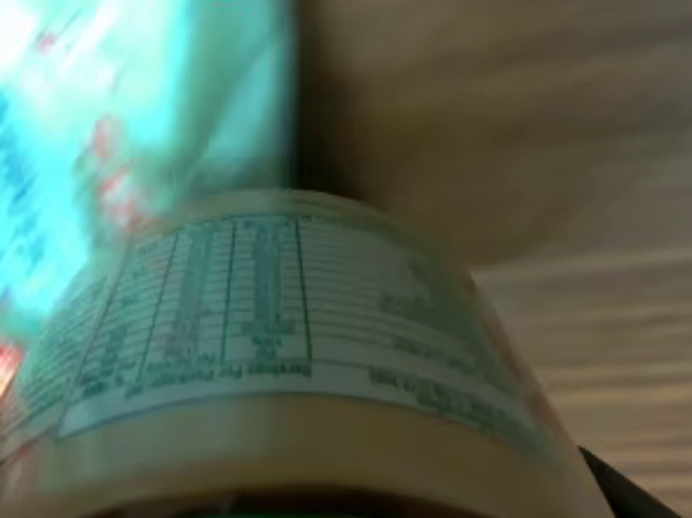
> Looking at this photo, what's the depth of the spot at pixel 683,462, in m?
approximately 0.157 meters
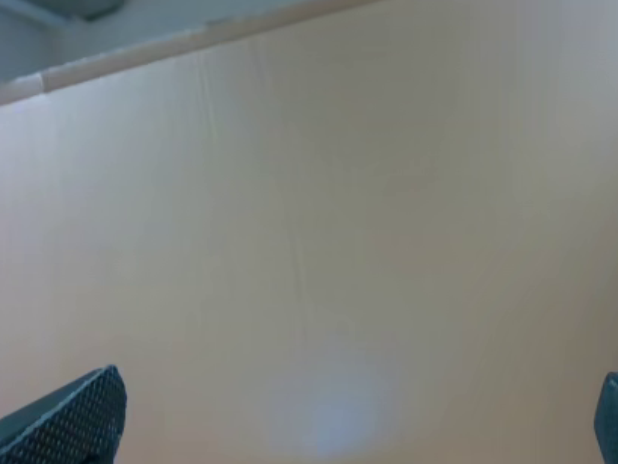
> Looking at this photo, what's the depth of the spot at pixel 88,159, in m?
approximately 0.799 meters
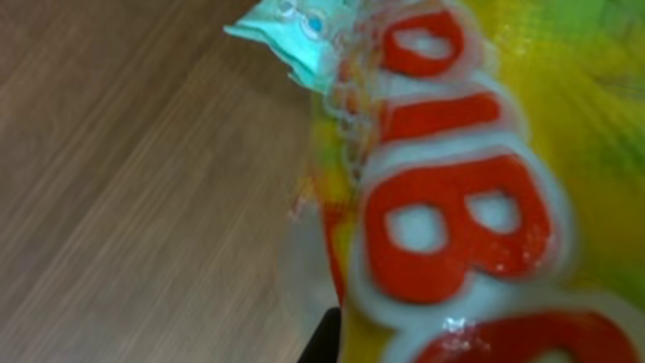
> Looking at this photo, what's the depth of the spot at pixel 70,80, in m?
approximately 0.242 meters
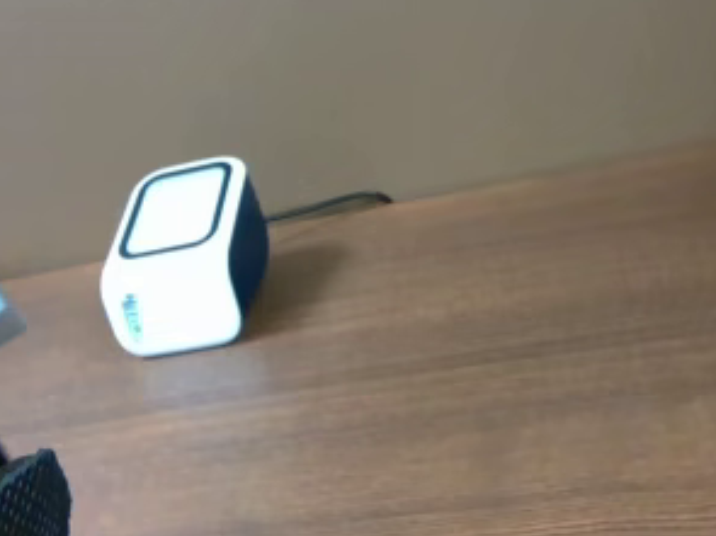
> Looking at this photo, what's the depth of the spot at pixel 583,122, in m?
approximately 0.593 meters
